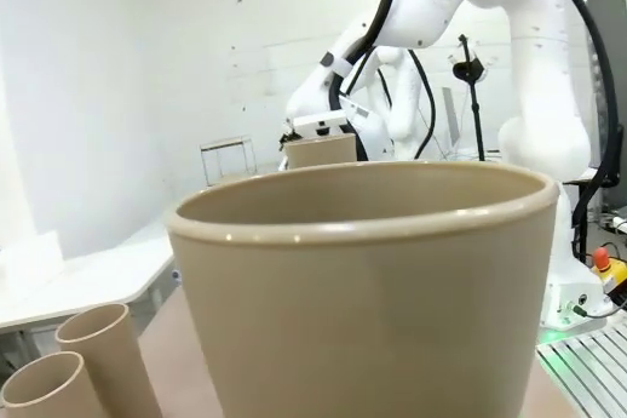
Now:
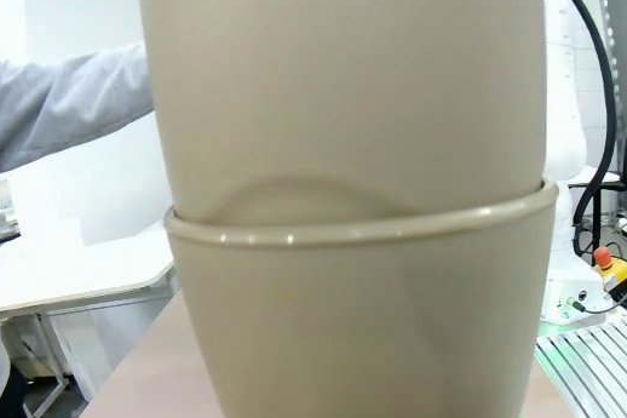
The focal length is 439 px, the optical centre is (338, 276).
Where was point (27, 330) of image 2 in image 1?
[10, 347]
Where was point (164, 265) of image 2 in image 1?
[146, 279]
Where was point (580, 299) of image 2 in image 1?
[580, 304]
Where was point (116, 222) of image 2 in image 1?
[97, 233]
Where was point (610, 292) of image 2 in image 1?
[609, 294]
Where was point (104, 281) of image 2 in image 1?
[85, 298]
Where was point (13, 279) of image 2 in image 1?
out of view
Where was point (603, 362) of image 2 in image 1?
[608, 368]
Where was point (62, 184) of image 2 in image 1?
[40, 197]
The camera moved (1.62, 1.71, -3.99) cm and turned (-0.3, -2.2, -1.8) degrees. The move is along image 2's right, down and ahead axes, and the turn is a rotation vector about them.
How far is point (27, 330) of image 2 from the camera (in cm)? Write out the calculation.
Match in image 1: (10, 347)
Lens distortion: too large to triangulate
Depth by eye ≈ 209.8 cm
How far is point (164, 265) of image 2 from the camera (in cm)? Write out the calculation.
Match in image 1: (146, 279)
Lens distortion: too large to triangulate
Depth by eye ≈ 112.3 cm
